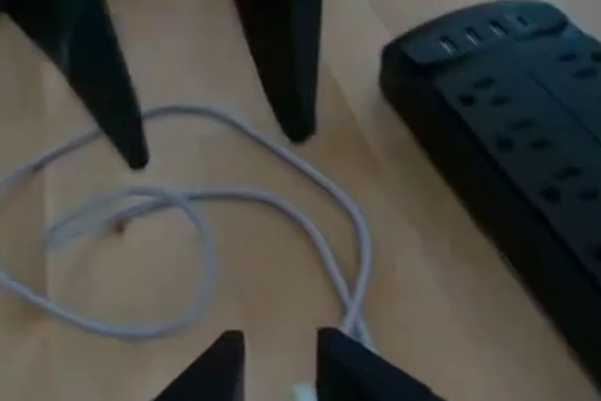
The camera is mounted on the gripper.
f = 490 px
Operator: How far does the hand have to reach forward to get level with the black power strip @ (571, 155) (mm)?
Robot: 111 mm
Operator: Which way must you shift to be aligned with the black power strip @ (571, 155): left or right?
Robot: Right
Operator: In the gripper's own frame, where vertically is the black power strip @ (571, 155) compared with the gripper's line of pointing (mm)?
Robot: 27 mm up
